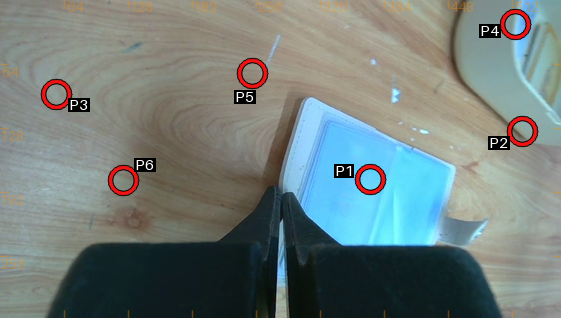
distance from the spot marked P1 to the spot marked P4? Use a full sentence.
The real-world distance between the spot marked P1 and the spot marked P4 is approximately 12.5 centimetres.
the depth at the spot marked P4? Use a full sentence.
Seen from the camera, the spot marked P4 lies at a depth of 16.9 centimetres.
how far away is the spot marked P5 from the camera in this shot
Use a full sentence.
The picture puts the spot marked P5 at a depth of 14.5 centimetres.
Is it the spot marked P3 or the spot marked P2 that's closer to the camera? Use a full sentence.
Of the spot marked P3 and the spot marked P2, the shallower in depth is the spot marked P3.
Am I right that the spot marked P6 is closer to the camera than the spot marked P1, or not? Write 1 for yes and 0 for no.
1
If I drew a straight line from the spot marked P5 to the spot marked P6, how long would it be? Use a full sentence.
The spot marked P5 and the spot marked P6 are 7.9 centimetres apart.
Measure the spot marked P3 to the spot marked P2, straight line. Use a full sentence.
A straight line from the spot marked P3 to the spot marked P2 would be 33.9 centimetres long.
